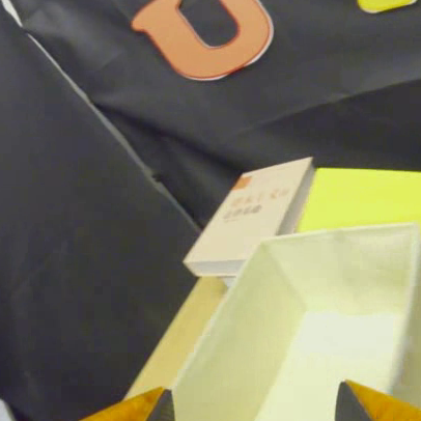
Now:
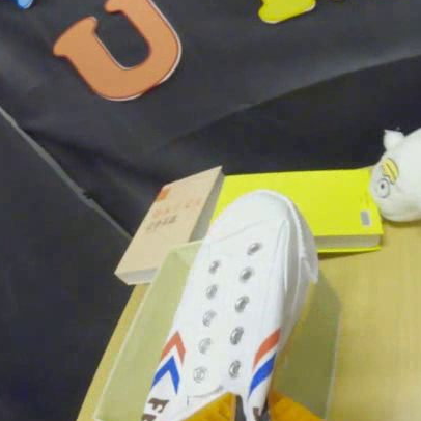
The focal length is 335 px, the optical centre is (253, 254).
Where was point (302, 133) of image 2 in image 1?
[397, 130]
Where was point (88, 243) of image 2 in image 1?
[153, 227]
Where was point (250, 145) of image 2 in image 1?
[338, 138]
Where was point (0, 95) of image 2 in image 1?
[68, 67]
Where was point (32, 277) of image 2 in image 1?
[88, 258]
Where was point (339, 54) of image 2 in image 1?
out of view
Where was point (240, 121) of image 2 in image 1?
[333, 112]
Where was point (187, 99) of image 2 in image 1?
[278, 83]
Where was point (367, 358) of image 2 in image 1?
out of view
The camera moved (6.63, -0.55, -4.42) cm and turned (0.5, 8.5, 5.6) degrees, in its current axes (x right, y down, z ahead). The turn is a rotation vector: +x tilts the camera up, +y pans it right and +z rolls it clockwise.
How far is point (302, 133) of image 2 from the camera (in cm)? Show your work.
Same point in image 1: (397, 130)
Lens distortion: too large to triangulate
Depth: about 66.0 cm
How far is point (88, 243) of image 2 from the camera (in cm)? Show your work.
Same point in image 1: (153, 227)
Lens distortion: too large to triangulate
Depth: about 89.6 cm
